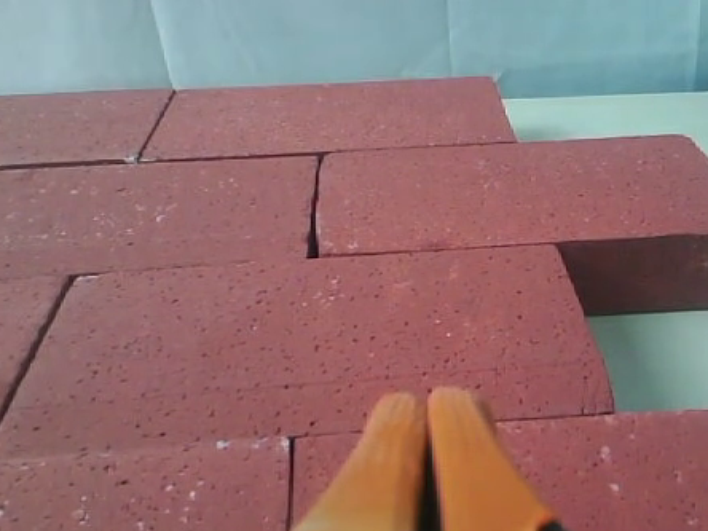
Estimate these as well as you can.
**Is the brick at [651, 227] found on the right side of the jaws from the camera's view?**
yes

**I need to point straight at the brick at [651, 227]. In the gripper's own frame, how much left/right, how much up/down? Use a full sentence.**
To center the brick at [651, 227] on the tool axis, the gripper moves 11.8 centimetres to the right and 6.7 centimetres down.

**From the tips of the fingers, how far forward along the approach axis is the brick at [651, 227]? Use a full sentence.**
The forward distance from the fingertips along the gripper's axis to the brick at [651, 227] is 28.9 centimetres.

